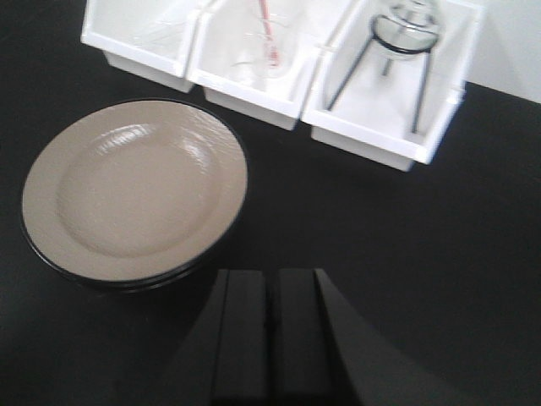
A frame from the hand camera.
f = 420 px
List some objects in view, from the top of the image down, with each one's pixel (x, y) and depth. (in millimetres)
white plastic bin: [226, 27]; 546 mm
white plastic bin: [152, 40]; 647 mm
white plastic bin: [371, 118]; 584 mm
beige plate: [133, 190]; 448 mm

